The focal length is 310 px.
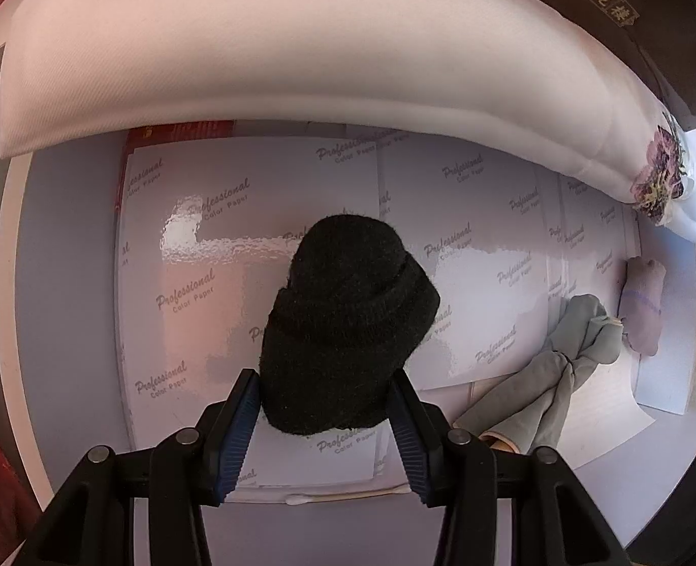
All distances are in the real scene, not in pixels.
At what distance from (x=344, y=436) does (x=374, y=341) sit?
0.09 meters

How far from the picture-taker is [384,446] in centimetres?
16.7

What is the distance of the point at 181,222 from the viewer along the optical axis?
0.14 metres

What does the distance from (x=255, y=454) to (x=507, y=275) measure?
0.606ft

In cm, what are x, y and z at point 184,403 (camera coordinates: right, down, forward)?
(-8.5, 6.3, 14.0)

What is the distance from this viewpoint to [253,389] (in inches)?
3.94

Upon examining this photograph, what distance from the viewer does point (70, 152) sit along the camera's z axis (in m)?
0.13

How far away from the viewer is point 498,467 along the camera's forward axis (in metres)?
0.06

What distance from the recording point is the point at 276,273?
0.508 ft

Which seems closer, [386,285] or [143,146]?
[386,285]

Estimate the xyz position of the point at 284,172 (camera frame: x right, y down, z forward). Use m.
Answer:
(-0.033, -0.059, 0.157)

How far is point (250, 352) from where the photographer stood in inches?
5.94

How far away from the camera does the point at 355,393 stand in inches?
3.98

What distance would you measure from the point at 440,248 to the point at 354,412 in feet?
0.35

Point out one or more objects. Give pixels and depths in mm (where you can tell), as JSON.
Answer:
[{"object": "black knitted sock roll", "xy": [344, 324], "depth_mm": 96}, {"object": "lilac sock", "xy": [641, 305]}]

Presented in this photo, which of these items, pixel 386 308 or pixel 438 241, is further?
pixel 438 241

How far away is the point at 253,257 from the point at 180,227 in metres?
0.04
